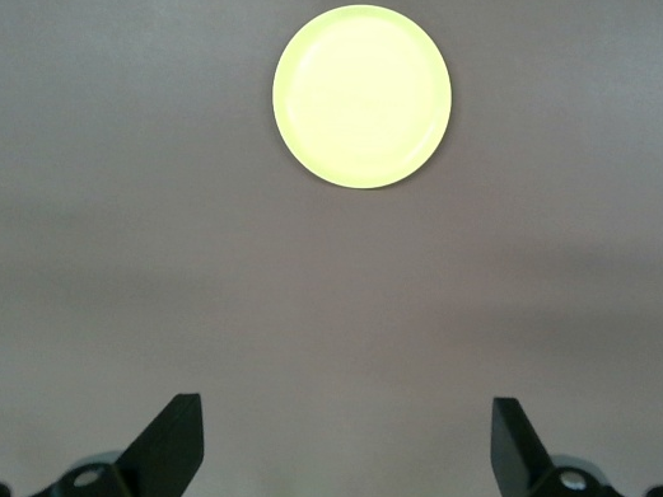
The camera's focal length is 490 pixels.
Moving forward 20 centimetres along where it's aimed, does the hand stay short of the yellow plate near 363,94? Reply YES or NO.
YES.
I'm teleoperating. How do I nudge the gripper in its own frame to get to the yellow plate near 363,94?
Left 0.9 centimetres, then up 16.1 centimetres, then forward 38.0 centimetres.
